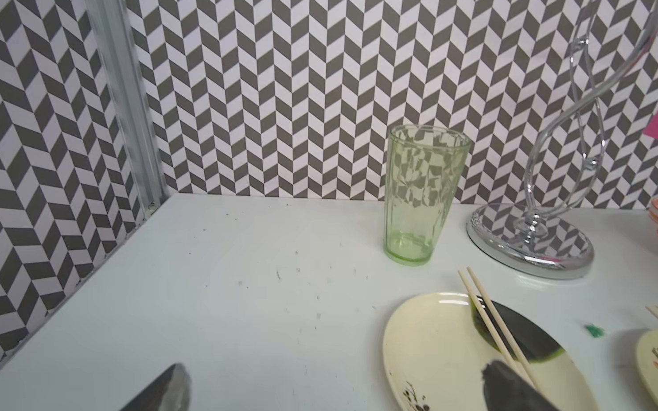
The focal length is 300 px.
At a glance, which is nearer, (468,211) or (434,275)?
(434,275)

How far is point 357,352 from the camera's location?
0.860ft

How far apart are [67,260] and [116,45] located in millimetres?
262

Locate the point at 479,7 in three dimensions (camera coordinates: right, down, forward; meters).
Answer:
(0.202, -0.250, 0.402)

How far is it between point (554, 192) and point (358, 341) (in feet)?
1.545

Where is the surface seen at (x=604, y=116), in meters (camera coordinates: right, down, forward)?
(0.427, -0.132, 0.471)

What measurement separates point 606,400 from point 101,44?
0.620 m

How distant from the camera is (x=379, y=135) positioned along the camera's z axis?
1.587 ft

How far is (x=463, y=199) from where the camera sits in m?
0.538

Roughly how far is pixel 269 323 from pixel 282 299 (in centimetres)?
3.1

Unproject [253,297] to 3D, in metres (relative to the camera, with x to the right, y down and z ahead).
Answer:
(-0.078, 0.091, 0.307)

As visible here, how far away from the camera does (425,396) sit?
0.228m

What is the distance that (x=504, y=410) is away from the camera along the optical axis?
84 millimetres

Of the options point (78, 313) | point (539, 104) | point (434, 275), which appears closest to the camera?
point (78, 313)

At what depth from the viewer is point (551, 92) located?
0.453 m

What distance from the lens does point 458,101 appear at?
46.1 cm

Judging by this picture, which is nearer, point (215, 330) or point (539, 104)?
point (215, 330)

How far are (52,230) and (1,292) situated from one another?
7.1 centimetres

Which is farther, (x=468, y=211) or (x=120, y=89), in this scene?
(x=468, y=211)

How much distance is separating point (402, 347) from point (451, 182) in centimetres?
16.4

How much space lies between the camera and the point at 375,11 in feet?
1.324

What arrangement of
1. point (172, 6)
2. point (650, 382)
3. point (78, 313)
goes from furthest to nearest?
1. point (172, 6)
2. point (78, 313)
3. point (650, 382)

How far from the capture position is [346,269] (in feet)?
1.168
